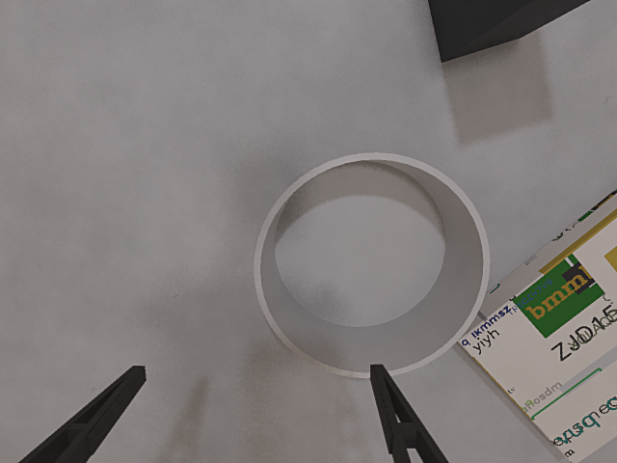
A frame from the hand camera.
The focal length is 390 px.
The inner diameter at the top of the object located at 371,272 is 108 mm.
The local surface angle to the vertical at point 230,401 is 90°.
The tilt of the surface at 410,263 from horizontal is 0°.
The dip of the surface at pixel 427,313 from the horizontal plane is 87°.
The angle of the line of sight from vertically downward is 12°.
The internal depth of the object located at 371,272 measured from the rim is 48 mm.
